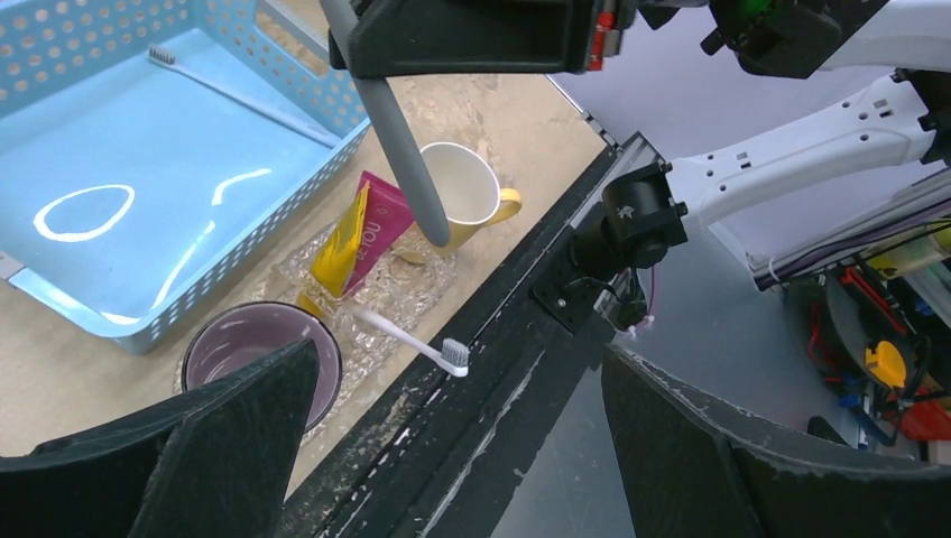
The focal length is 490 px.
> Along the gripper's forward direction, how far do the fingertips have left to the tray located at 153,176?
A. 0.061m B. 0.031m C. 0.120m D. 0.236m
D. 0.236m
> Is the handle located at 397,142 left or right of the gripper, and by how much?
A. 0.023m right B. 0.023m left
B. 0.023m left
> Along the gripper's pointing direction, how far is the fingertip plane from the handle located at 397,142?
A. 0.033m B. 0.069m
B. 0.069m
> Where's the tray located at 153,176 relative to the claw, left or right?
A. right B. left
B. left
